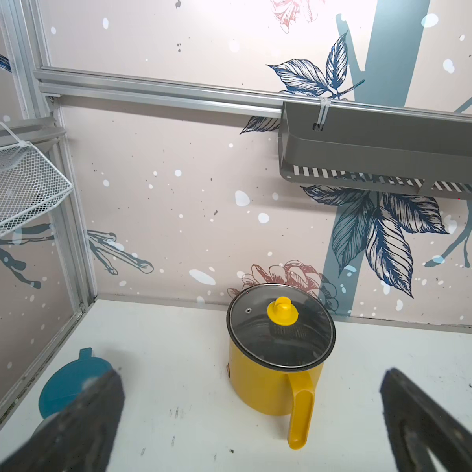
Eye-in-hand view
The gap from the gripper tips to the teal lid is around 37.0 centimetres.
